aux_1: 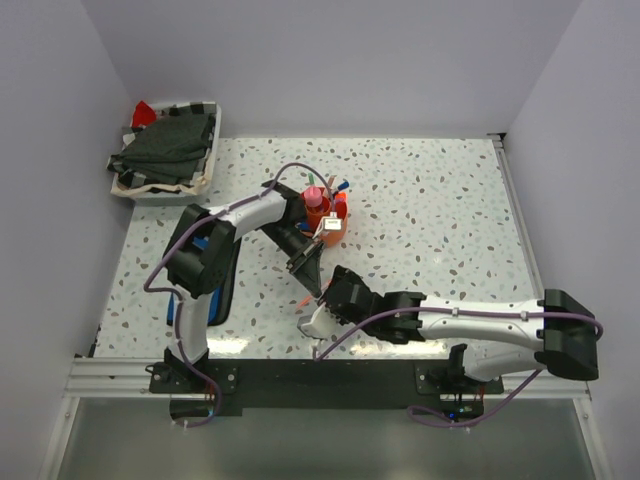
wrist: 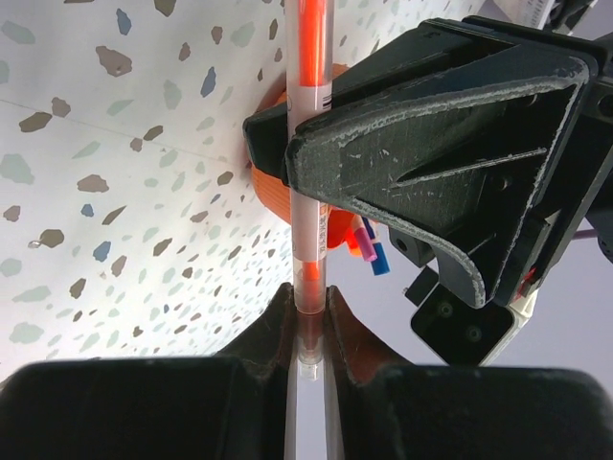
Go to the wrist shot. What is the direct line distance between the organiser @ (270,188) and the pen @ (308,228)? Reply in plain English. Estimated: 21.3 cm.
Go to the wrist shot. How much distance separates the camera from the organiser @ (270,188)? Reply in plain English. The organiser @ (270,188) sits about 30.6 cm away.
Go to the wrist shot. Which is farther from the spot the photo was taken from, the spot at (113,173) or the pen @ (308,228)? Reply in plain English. The spot at (113,173) is the farther one.
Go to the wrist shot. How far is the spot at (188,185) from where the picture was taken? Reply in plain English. Depth: 28.8 cm.
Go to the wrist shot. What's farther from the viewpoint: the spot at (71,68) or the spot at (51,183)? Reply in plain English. The spot at (51,183).
